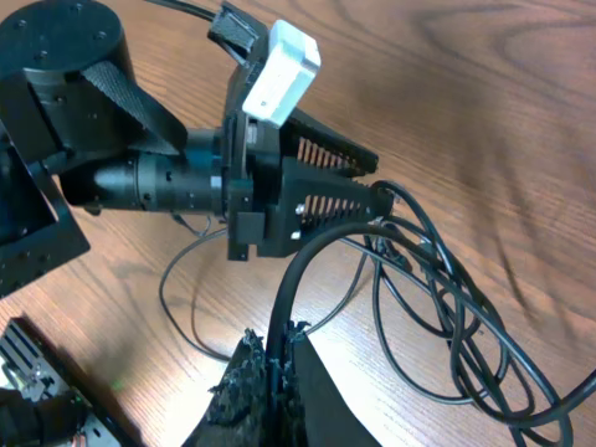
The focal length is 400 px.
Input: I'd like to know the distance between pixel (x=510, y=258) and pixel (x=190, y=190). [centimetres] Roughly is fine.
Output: 33 centimetres
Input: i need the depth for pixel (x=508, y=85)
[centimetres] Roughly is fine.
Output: 44 centimetres
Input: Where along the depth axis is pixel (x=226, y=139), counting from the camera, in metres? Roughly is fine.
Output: 0.22 metres
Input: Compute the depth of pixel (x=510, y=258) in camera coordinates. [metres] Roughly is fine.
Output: 0.41 metres
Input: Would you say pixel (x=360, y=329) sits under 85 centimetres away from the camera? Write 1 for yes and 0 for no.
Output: 1
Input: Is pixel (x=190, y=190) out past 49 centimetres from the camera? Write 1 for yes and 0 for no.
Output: 0
